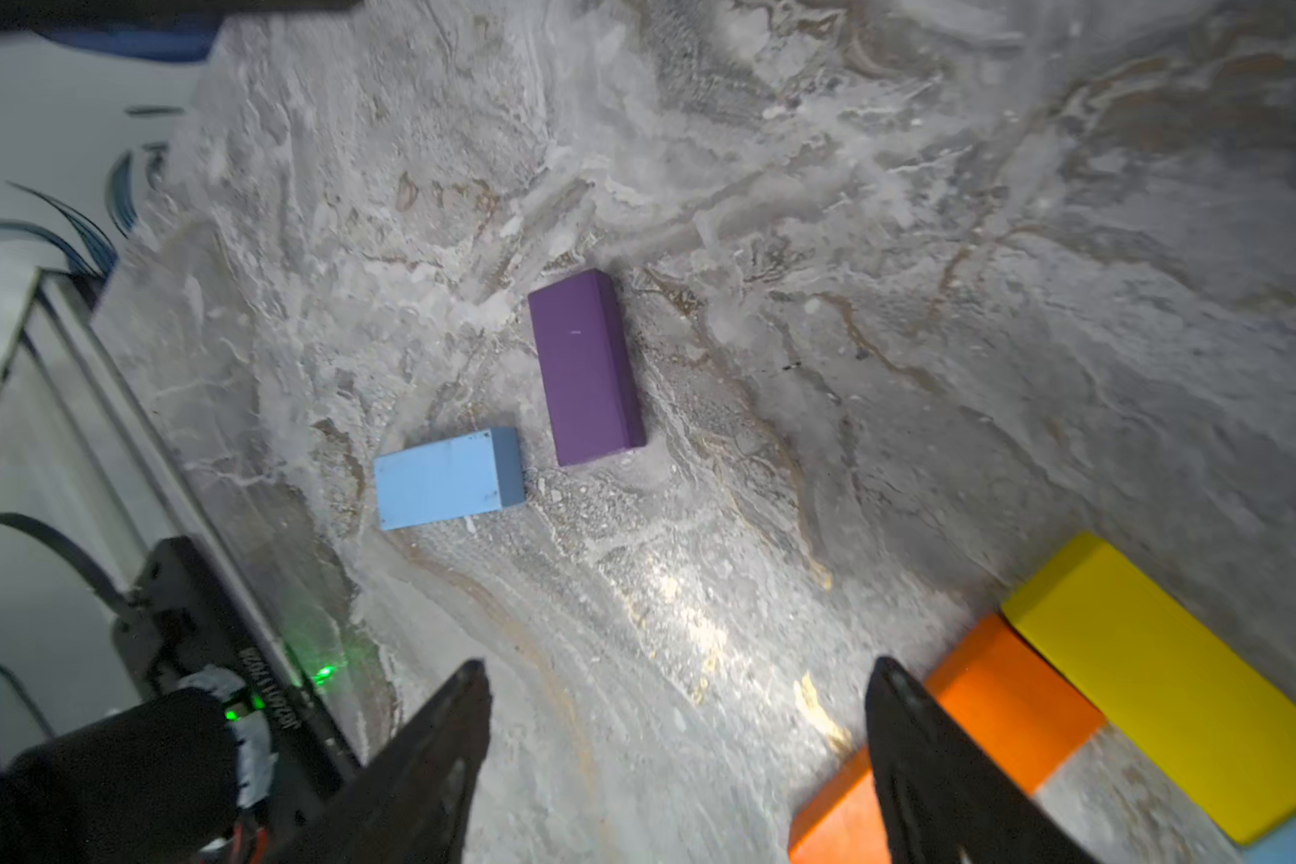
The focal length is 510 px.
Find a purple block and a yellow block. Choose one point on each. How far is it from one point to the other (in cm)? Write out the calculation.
Purple block: pixel (591, 394), depth ≈ 17.6 cm
Yellow block: pixel (1245, 752), depth ≈ 11.5 cm
Offset across the image ≈ 17.6 cm
Depth offset = 17.6 - 11.5 = 6.1 cm
Straight-line distance = √(offset across the image² + depth offset²) = √(17.6² + 6.1²) = 18.6 cm
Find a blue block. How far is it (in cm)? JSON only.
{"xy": [450, 478], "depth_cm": 19.4}
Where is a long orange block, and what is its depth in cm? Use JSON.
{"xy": [1024, 714], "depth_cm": 13.0}
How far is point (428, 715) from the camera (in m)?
0.08
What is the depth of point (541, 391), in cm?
19.9
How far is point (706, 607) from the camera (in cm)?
17.3
